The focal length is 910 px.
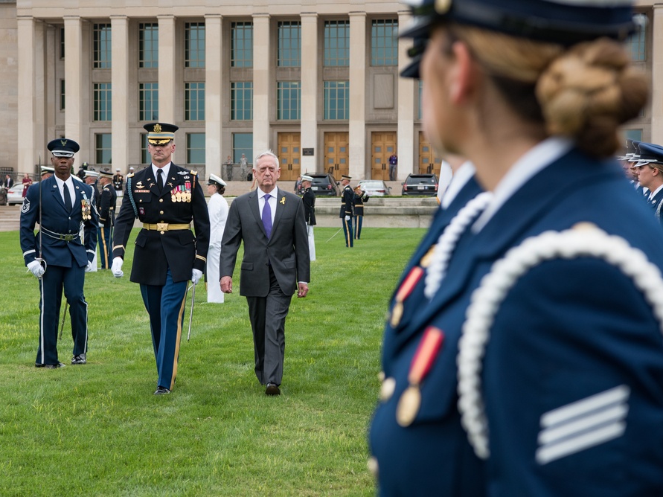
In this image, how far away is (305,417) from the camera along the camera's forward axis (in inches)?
286

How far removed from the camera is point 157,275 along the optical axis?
8191 mm

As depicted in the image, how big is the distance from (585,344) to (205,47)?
6594 cm

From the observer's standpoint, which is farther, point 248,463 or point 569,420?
point 248,463

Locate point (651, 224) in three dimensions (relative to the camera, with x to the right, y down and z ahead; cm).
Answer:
(51, -4, 145)

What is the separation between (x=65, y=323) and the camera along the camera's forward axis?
1238 cm

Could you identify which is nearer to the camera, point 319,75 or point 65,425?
point 65,425

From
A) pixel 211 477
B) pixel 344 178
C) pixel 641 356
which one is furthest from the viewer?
pixel 344 178

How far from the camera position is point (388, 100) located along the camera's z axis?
64.9m

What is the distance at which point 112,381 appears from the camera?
867 centimetres

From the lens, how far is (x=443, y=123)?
5.16 feet

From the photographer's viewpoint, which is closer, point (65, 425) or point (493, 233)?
point (493, 233)

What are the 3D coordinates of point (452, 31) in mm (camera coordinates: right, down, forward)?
(203, -365, 1532)

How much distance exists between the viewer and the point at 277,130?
66196 mm

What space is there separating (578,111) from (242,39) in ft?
221

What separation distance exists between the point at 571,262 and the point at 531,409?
228 millimetres

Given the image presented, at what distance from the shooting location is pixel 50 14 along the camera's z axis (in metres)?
64.9

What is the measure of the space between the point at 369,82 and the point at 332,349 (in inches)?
2220

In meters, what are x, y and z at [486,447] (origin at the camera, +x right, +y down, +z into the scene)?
(0.25, 0.32, 1.45)

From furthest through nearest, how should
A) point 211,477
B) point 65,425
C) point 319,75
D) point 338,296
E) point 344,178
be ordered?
point 319,75 → point 344,178 → point 338,296 → point 65,425 → point 211,477

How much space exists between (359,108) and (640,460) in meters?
63.1

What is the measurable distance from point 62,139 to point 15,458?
4996 mm

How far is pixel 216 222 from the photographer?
14824mm
